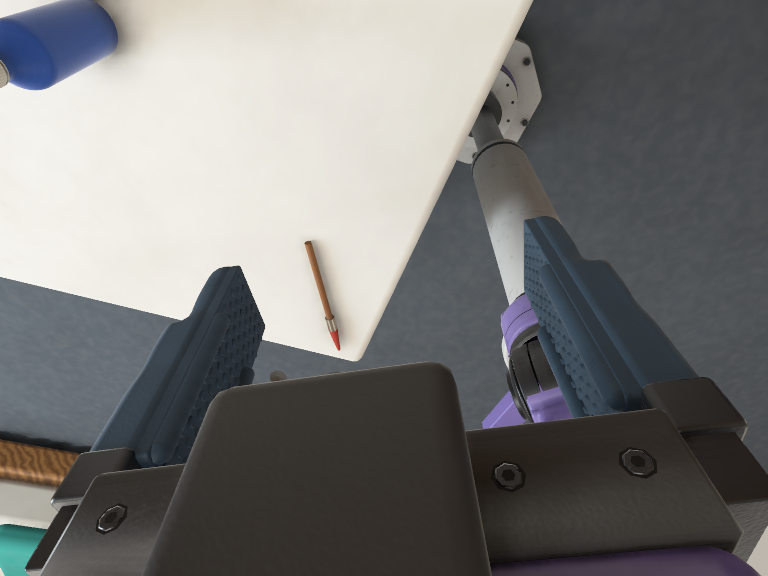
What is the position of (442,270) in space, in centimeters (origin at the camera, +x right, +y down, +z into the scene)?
(22.4, -6.7, 174.3)

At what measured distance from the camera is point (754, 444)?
97.72 inches

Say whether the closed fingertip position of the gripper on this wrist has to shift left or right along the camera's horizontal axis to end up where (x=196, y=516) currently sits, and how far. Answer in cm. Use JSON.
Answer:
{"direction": "left", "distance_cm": 1.8}

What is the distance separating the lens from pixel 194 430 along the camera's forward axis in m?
0.11

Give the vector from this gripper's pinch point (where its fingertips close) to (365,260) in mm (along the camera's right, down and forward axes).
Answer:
(-32, -43, 623)

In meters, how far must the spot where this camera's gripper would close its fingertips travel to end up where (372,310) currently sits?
0.70

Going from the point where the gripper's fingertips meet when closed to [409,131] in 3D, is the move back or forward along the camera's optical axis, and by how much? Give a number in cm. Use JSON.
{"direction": "forward", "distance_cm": 47.6}

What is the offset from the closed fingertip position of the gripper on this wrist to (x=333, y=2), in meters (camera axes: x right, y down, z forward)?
(-0.060, -0.333, 0.378)

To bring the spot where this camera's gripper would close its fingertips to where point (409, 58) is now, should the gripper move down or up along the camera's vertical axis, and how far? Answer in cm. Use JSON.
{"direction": "up", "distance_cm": 28.6}

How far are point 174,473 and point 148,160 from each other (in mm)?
706

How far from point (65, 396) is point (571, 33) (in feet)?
8.84

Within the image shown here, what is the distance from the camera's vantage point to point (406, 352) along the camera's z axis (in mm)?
2051

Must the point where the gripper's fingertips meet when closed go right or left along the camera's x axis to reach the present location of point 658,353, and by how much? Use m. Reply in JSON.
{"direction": "right", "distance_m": 0.054}

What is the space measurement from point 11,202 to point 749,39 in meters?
1.73

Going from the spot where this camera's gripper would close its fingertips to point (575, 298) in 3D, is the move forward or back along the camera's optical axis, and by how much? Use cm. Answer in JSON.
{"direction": "back", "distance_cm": 4.9}

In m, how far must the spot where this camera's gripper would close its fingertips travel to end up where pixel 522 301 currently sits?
0.31

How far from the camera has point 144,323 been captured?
1.96 m

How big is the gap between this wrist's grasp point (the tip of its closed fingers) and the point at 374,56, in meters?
0.51

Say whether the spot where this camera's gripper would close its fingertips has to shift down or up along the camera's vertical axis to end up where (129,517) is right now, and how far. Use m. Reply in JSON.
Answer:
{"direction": "down", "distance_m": 0.039}

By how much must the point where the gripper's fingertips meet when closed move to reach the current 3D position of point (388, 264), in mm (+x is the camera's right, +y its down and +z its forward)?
(8, -37, 628)
